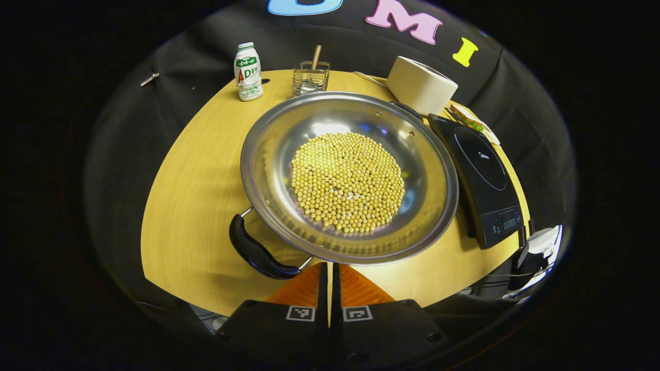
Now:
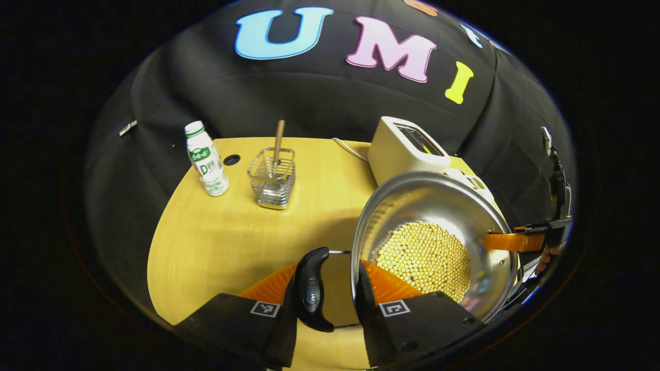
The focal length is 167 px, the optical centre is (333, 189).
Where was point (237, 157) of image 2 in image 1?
[267, 80]
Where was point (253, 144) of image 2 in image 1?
[280, 73]
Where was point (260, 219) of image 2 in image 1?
hidden
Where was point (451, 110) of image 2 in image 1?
[459, 69]
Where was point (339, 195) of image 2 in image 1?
hidden
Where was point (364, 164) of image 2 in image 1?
[384, 89]
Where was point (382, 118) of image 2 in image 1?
[399, 57]
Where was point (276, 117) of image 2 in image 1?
[300, 58]
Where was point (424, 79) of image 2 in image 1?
[432, 42]
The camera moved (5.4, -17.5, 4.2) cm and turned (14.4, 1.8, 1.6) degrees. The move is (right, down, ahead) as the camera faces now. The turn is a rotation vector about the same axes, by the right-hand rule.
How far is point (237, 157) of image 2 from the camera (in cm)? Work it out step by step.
Match in image 1: (267, 80)
Lens distortion: too large to triangulate
Estimated depth ≈ 44.0 cm
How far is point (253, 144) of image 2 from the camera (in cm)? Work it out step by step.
Match in image 1: (280, 73)
Lens distortion: too large to triangulate
Estimated depth ≈ 50.6 cm
